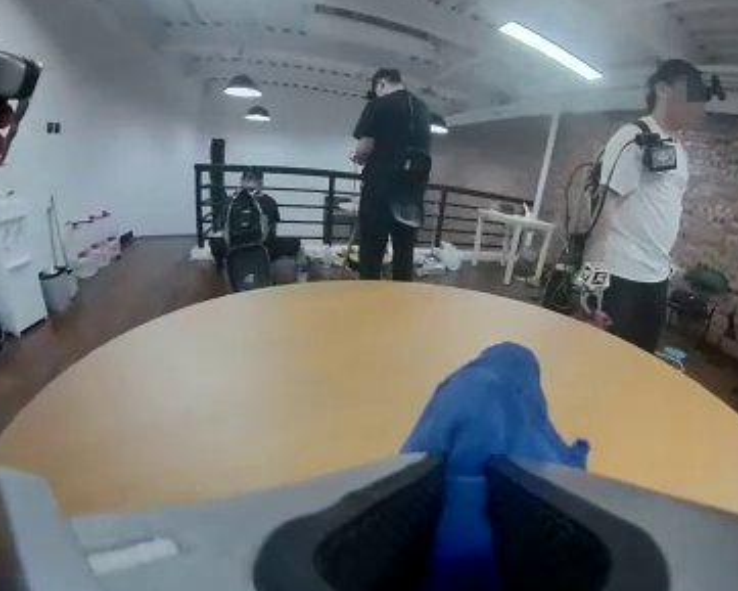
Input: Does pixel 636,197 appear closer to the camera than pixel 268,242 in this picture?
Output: Yes
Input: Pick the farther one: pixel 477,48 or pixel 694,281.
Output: Pixel 477,48
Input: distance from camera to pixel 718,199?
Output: Roughly 1.50 m
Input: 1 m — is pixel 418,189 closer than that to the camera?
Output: No
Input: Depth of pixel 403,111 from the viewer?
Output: Roughly 1.75 m
